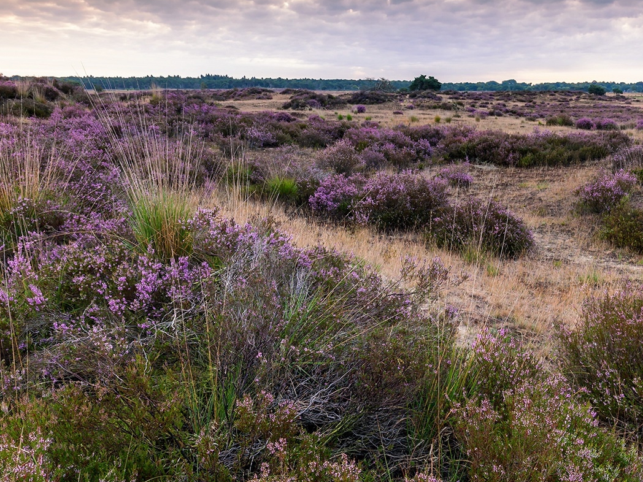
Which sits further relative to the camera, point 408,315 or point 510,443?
point 408,315

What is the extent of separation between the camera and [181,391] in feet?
9.29

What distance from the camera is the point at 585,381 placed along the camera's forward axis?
3.85m

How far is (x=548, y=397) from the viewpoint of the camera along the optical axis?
2.76m

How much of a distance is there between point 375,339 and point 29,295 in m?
2.49

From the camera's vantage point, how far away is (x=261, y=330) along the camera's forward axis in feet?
10.8

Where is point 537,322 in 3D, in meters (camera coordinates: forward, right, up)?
(5.33, 2.47, -0.93)

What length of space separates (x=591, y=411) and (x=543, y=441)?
849 millimetres

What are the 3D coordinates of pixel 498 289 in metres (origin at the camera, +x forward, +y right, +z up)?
(6.38, 2.40, -0.64)

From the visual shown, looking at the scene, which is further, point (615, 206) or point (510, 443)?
point (615, 206)

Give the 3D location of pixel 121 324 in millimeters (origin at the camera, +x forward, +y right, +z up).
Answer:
(3555, -1272, -552)

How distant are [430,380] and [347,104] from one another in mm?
39837

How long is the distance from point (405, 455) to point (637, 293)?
3281 millimetres

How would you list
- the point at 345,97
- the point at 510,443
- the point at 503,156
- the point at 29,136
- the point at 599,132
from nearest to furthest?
the point at 510,443, the point at 29,136, the point at 503,156, the point at 599,132, the point at 345,97

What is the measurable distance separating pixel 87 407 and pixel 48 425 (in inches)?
6.5

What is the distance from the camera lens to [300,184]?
37.0ft

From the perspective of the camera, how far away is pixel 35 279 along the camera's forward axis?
167 inches

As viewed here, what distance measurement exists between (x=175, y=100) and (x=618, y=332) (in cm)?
2258

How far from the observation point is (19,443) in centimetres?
240

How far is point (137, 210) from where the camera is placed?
5258mm

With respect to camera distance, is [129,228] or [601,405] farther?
[129,228]

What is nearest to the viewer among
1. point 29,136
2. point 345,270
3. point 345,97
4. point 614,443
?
point 614,443

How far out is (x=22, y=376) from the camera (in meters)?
3.36
